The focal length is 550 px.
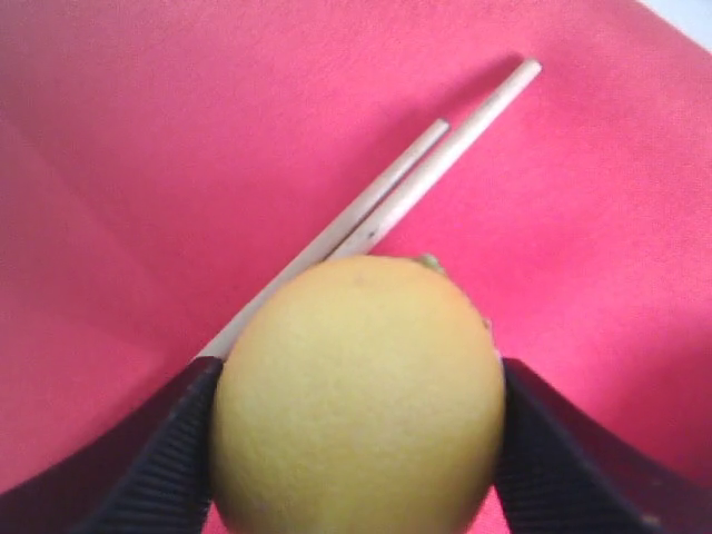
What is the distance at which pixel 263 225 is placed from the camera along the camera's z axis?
151 mm

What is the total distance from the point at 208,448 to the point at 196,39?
0.391ft

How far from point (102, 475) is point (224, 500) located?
0.086 ft

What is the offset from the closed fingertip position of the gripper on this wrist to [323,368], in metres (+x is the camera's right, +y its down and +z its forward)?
(-0.007, -0.014, -0.031)

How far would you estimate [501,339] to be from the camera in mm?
138

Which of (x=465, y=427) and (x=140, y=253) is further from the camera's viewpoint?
(x=140, y=253)

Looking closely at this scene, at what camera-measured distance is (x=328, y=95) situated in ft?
0.52

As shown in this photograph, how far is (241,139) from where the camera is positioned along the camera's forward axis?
0.16 meters

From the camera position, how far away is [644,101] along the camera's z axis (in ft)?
0.48

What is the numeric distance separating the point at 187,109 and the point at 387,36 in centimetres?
6.2

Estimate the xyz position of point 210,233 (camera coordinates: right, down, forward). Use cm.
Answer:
(-4.0, -0.3, 15.2)

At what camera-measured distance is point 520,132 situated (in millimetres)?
149

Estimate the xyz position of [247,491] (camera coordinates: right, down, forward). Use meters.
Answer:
(-0.017, 0.039, 0.088)

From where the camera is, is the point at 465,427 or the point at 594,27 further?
the point at 594,27

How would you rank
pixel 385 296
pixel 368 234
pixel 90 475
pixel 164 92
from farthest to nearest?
pixel 164 92 > pixel 368 234 > pixel 385 296 > pixel 90 475

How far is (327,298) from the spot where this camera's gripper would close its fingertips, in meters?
0.03

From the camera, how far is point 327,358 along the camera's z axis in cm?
9.0

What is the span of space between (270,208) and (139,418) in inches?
2.93

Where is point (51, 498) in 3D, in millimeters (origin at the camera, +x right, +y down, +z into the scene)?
(-36, 31, 67)

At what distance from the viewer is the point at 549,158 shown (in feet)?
0.48

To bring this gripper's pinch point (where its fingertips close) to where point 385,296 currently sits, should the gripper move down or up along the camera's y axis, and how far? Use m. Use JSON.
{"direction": "up", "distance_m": 0.025}

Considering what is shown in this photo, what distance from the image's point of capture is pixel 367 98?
0.16 metres

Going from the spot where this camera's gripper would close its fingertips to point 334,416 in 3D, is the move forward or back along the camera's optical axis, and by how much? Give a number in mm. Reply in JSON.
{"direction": "back", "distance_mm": 34}

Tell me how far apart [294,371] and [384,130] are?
84 millimetres

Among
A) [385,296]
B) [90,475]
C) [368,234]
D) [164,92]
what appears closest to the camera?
[90,475]

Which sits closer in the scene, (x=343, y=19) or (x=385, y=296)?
(x=385, y=296)
